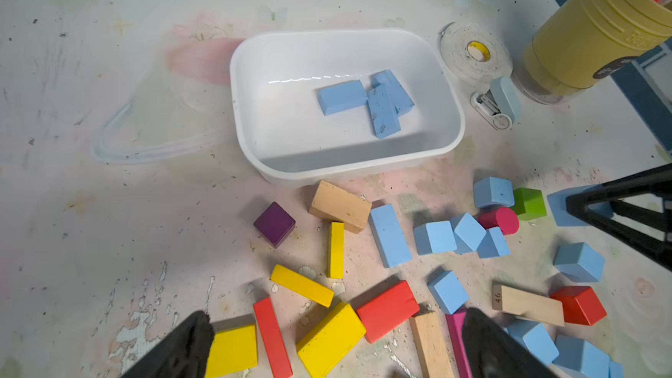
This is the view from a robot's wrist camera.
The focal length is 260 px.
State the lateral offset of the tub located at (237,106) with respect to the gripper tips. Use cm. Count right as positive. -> -9.4
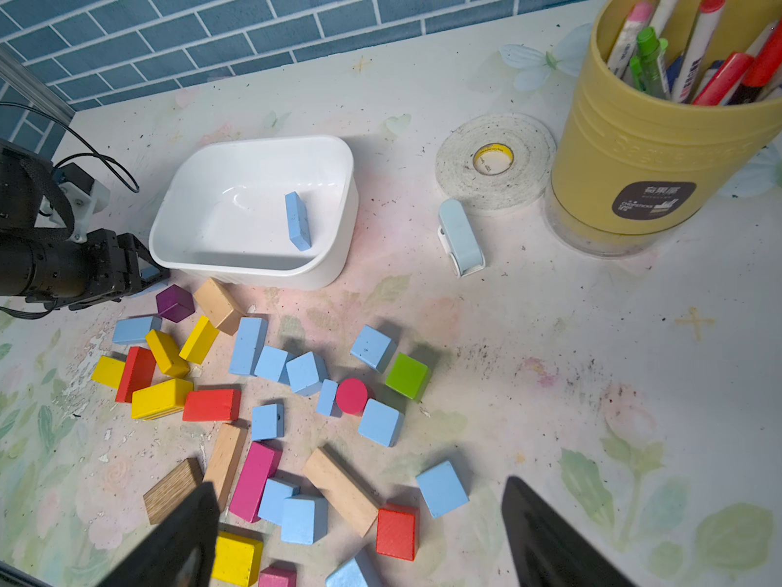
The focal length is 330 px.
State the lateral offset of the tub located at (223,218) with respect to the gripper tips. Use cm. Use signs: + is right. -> -18.7
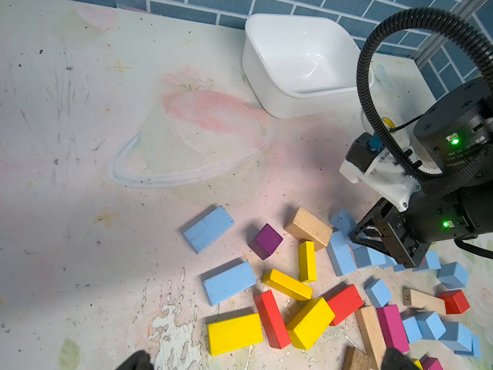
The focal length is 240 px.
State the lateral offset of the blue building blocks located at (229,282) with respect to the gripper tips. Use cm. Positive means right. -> -4.3
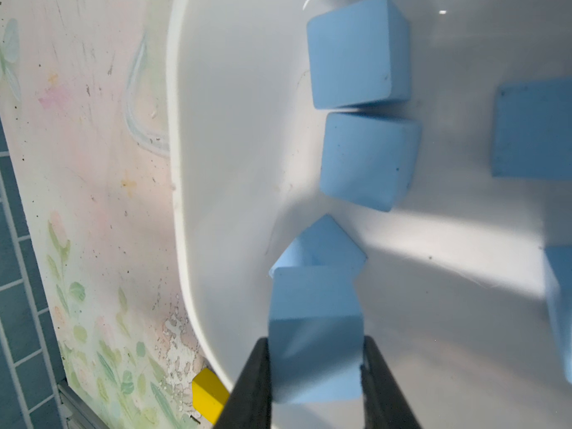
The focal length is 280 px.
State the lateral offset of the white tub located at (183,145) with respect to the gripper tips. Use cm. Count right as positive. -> -4.5
